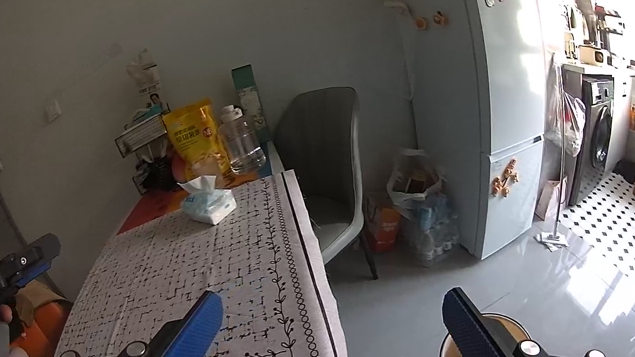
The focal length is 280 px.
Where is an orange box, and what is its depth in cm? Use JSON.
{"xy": [382, 218], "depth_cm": 139.4}
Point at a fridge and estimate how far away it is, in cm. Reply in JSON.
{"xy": [473, 38], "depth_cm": 75.5}
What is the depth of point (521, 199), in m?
1.147
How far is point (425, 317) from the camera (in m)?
1.091
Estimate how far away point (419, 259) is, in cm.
136.4
